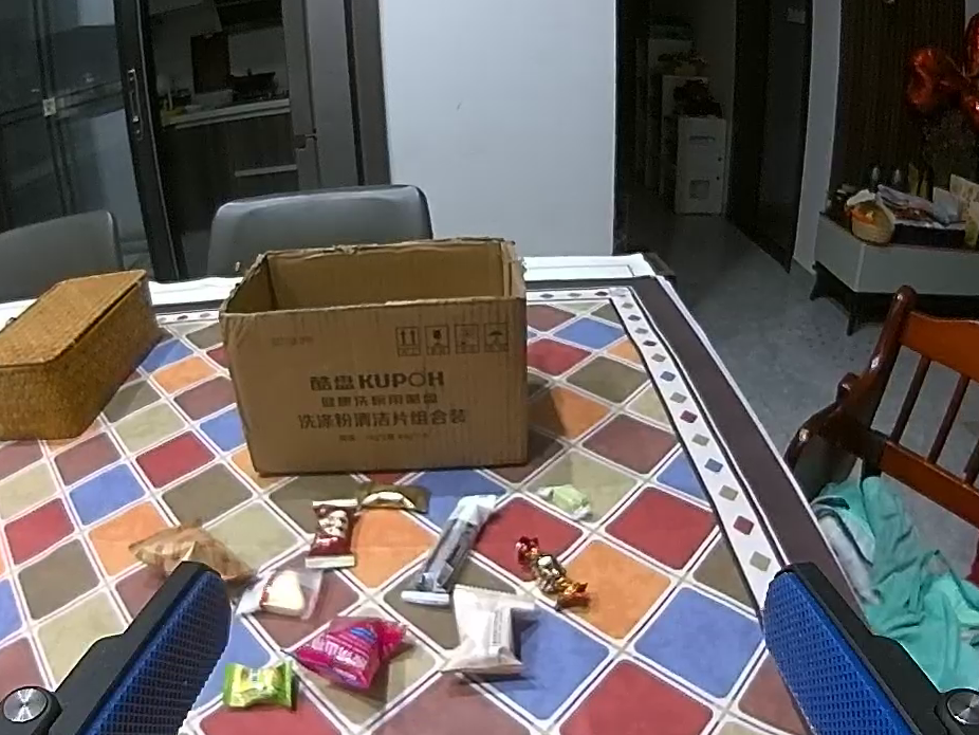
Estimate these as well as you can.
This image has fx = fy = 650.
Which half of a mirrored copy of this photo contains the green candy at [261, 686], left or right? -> right
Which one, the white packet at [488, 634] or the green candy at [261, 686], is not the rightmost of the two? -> the green candy
